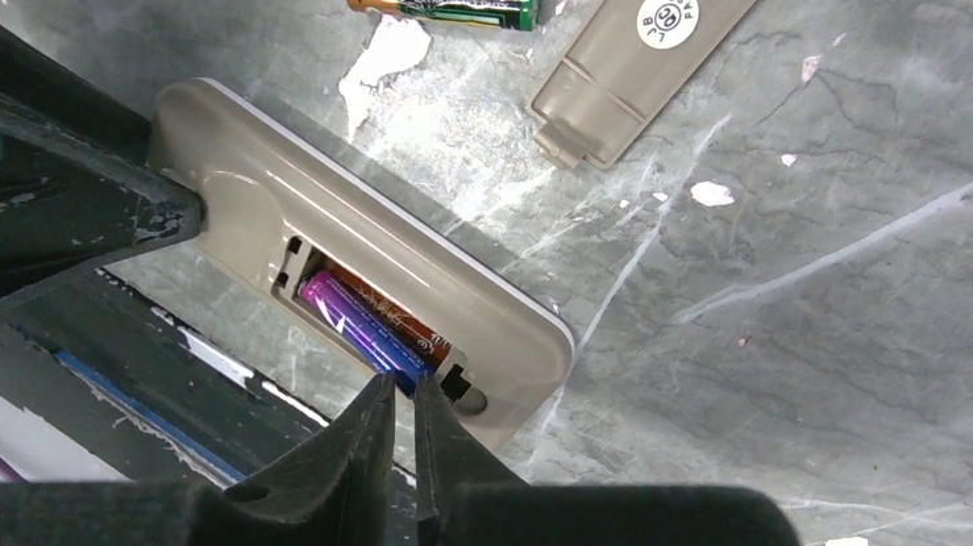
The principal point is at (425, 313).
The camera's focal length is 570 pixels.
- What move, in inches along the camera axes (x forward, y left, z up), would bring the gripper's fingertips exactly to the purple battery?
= (0.2, 0.9, 0.9)
